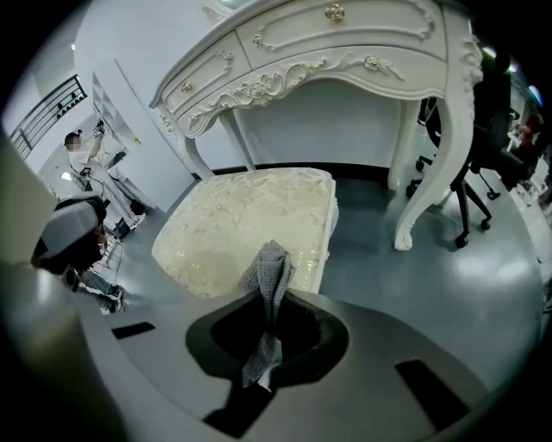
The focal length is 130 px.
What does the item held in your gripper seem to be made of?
It seems to be made of fabric.
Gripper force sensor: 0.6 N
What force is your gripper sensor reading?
The gripper force sensor reads 0.6 N.
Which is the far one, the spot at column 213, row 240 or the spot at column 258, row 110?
spot at column 258, row 110
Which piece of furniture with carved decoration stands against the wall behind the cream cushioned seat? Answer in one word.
Table
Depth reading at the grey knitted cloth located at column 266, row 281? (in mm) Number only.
94
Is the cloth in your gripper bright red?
No, the cloth is grey.
